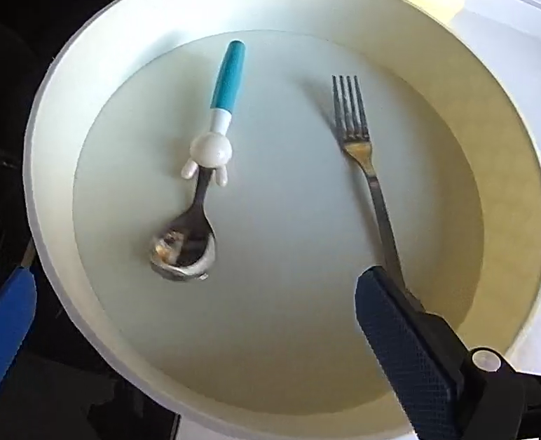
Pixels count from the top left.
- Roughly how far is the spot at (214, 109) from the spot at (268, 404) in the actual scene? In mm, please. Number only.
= 163
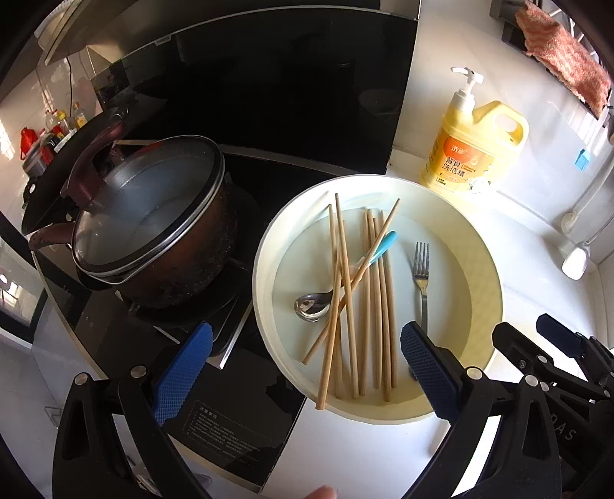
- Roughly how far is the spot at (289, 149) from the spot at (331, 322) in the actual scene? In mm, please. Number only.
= 330
